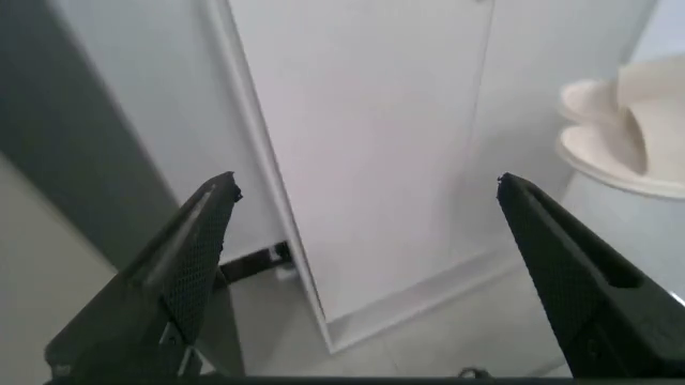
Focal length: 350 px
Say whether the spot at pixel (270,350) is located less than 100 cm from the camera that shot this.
Yes
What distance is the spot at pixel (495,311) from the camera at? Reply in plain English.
It's 61.4 cm away.
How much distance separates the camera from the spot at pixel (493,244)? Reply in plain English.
Around 66.8 cm.
